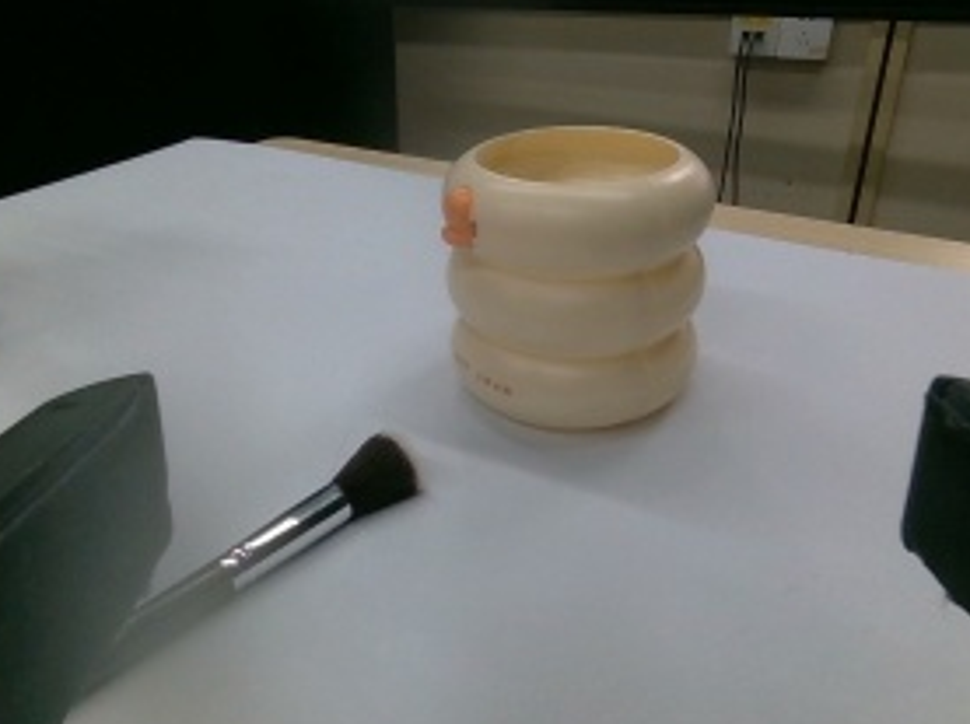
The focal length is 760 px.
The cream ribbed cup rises 9.7 centimeters from the table.
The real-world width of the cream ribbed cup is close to 9.4 centimeters.
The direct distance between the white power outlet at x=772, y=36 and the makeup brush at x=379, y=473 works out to 139.6 centimeters.
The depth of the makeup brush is 26.3 centimeters.
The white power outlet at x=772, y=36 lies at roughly 137.3 centimeters from the camera.
